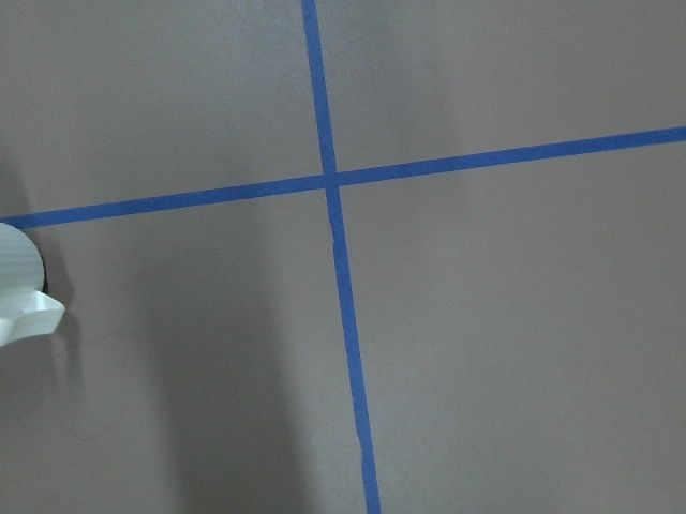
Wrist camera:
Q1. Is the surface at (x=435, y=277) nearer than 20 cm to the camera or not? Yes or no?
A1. No

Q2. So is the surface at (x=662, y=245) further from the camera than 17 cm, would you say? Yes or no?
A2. Yes

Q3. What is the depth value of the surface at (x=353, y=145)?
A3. 35.6 cm

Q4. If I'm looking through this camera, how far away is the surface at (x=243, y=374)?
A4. 35.9 cm

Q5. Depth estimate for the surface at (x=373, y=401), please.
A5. 35.8 cm

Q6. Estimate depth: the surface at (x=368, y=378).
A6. 35.8 cm

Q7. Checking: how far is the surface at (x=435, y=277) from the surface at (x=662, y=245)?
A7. 16.4 cm

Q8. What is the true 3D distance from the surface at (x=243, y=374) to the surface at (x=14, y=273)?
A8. 16.7 cm

